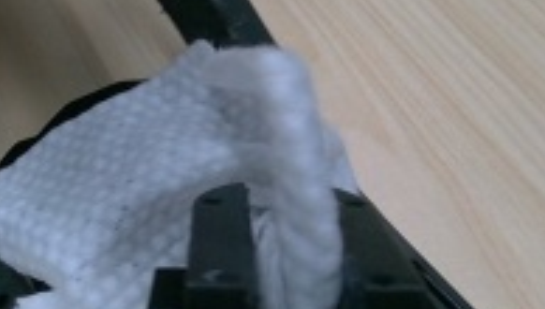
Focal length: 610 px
> How far from the camera would you say the surface at (116, 214) is? Reply in plain English.
I'd say 3.8 inches.
> Need depth of the white wipe at (155, 206) from the camera. Reply in plain English.
It's about 3.8 inches away.
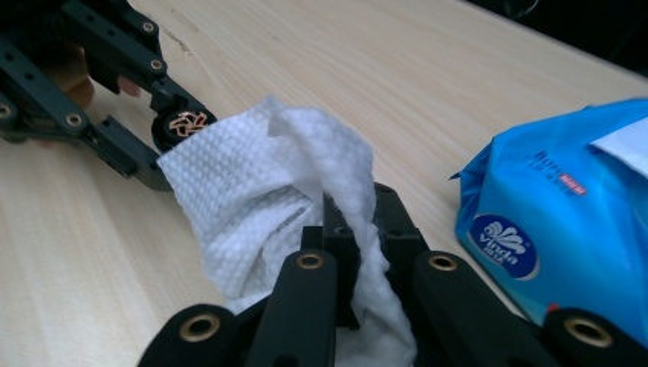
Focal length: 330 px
> How far from the camera would you say the white wipe at (260, 184) is? Reply in plain English.
I'd say 4.2 inches.
> Need depth of the surface at (362, 16) from the camera. Reply in plain English.
It's about 14.6 inches away.
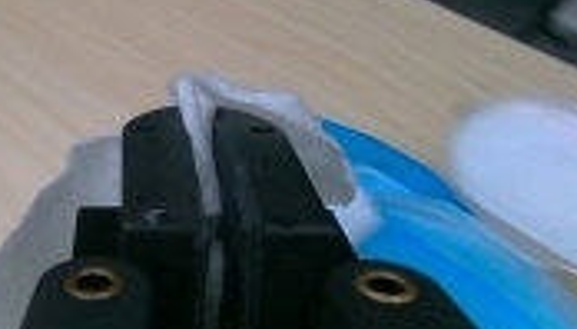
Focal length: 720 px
> How far from the camera would you say the surface at (184, 287) is? Reply in plain English.
I'd say 3.0 inches.
> Need depth of the white wipe at (187, 104) from the camera. Reply in plain English.
It's about 3.9 inches away.
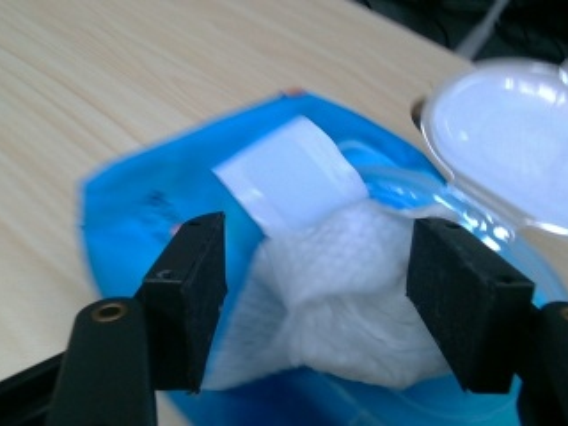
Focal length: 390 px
> How far from the camera would you say the surface at (423, 80) is? Reply in plain English.
I'd say 11.3 inches.
> Need depth of the wet wipe at (348, 311) from the camera. Reply in plain English.
It's about 3.8 inches away.
